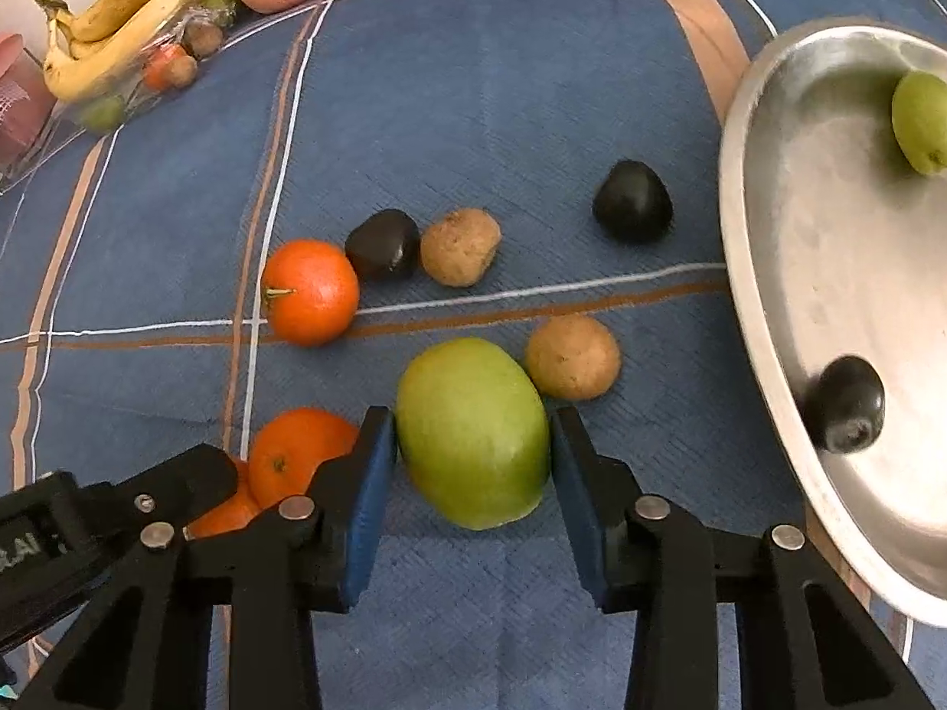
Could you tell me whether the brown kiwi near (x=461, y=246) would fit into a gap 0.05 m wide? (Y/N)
Y

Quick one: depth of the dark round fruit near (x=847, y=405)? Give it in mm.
94

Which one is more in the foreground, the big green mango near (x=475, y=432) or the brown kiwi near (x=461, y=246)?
big green mango

